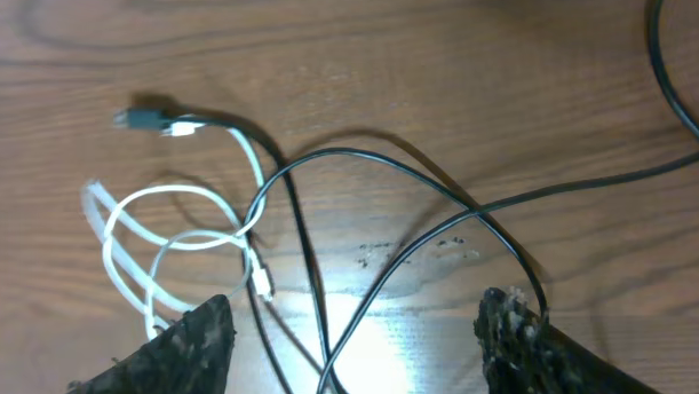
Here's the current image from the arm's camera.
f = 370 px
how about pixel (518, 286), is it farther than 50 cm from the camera no
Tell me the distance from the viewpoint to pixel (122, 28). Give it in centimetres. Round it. 28 cm
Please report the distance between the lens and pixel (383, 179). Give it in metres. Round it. 0.25 m
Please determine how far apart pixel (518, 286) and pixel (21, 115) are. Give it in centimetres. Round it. 41 cm
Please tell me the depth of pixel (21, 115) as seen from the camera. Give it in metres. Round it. 0.31 m
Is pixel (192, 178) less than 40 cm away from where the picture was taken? yes
